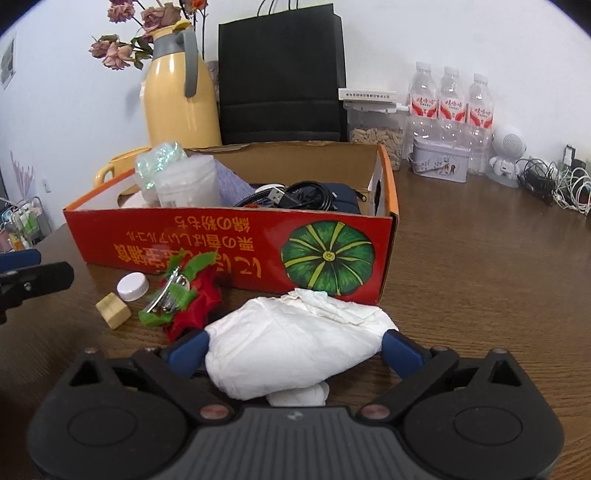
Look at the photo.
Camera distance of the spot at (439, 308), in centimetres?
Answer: It's 18.5 cm away.
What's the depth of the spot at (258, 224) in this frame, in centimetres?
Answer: Around 16.8 cm.
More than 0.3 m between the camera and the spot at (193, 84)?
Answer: yes
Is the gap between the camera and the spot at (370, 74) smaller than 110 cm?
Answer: yes
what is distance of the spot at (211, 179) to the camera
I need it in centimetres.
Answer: Roughly 23.7 cm from the viewpoint.
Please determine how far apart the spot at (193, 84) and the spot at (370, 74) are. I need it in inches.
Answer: Just about 14.5 in.
